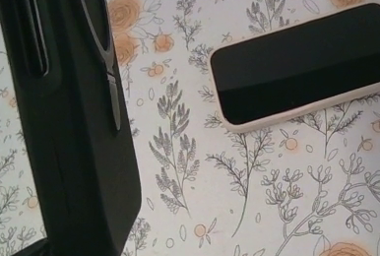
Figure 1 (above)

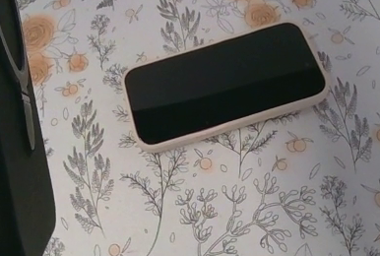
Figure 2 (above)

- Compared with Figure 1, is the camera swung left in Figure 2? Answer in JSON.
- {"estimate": "no"}
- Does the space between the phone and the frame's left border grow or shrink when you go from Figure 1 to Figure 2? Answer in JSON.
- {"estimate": "shrink"}
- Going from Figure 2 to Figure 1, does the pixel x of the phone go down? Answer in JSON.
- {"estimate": "no"}
